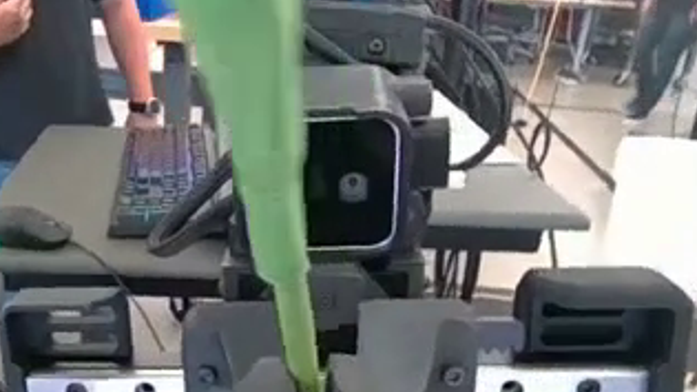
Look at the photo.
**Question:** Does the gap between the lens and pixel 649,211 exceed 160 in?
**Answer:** no

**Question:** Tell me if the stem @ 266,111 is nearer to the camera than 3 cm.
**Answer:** no

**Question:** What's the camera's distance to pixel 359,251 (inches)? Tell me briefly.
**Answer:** The z-distance from the camera to pixel 359,251 is 8.2 in.

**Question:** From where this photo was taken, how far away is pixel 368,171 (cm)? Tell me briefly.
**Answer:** The camera sees pixel 368,171 at a depth of 20.3 cm.

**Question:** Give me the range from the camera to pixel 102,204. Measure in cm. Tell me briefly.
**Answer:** Pixel 102,204 sits 101.1 cm from the camera.

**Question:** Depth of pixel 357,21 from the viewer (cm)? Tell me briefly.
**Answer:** Pixel 357,21 is at a depth of 26.0 cm.

